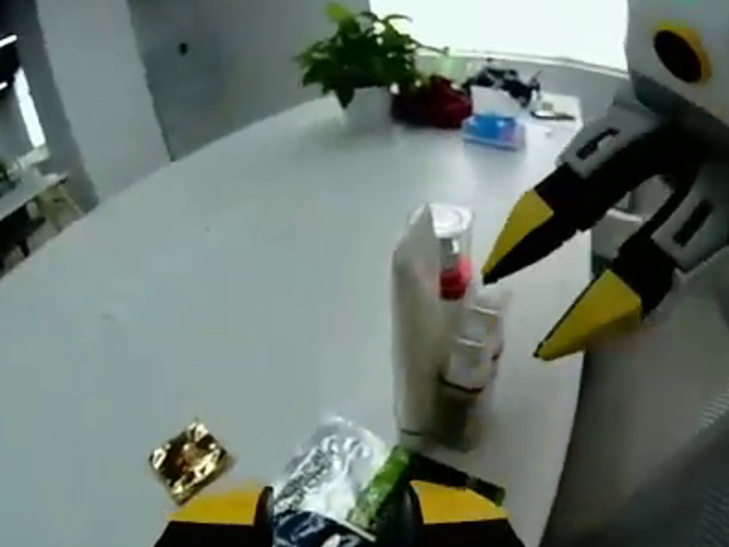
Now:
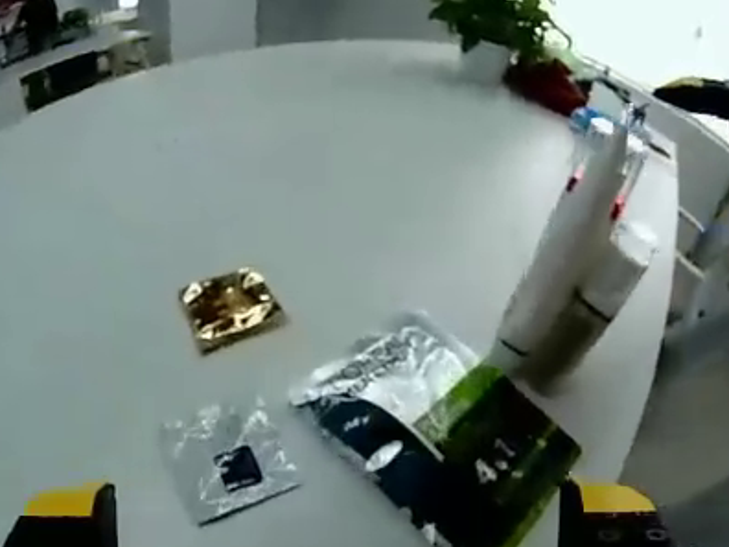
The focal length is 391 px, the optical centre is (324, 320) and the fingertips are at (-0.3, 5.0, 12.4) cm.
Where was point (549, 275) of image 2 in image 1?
[404, 370]
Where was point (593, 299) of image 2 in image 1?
[456, 378]
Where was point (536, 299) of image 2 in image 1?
[405, 391]
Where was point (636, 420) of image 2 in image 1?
[563, 446]
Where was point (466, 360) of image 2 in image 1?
[380, 450]
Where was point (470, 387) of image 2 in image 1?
[387, 473]
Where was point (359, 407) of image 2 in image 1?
[301, 518]
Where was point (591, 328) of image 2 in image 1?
[468, 400]
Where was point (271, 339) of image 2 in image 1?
[225, 480]
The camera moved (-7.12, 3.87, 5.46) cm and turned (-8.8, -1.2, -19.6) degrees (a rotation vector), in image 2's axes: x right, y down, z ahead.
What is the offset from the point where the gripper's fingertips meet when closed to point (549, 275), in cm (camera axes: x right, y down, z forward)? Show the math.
Match in image 1: (404, 370)
Lens distortion: too large to triangulate
Depth by eye ≈ 17.5 cm
Right of the camera ≈ 11.5 cm
Down from the camera ≈ -2.3 cm
From the fingertips = (right, down, depth) - fingertips = (11.5, -2.3, 17.5) - (-0.3, 5.0, 12.4) = (11.8, -7.3, 5.1) cm
Would closing now pinch that exact spot? no
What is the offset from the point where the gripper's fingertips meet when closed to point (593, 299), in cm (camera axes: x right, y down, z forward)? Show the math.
Match in image 1: (456, 378)
Lens distortion: too large to triangulate
Depth by eye ≈ 17.3 cm
Right of the camera ≈ 14.4 cm
Down from the camera ≈ -1.1 cm
From the fingertips = (right, down, depth) - fingertips = (14.4, -1.1, 17.3) - (-0.3, 5.0, 12.4) = (14.7, -6.1, 4.9) cm
Would closing now pinch that exact spot? no
